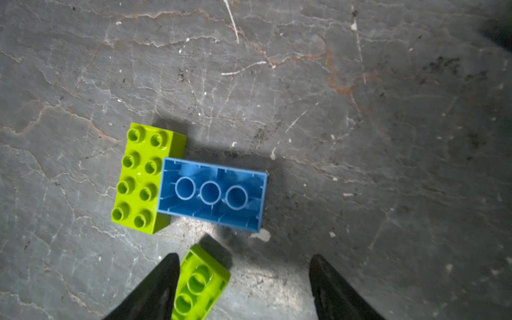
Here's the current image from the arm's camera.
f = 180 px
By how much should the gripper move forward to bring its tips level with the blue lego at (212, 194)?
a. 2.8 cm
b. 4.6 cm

a. 2.8 cm

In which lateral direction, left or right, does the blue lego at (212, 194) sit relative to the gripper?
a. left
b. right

a. left

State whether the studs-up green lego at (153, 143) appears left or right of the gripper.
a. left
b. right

a. left

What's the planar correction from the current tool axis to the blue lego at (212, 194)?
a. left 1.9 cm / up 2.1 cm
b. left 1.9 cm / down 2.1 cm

a. left 1.9 cm / up 2.1 cm

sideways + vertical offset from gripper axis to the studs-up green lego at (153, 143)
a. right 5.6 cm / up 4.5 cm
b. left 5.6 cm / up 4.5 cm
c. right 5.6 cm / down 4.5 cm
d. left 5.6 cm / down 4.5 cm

b. left 5.6 cm / up 4.5 cm

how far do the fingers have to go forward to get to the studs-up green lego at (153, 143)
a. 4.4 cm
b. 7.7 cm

a. 4.4 cm

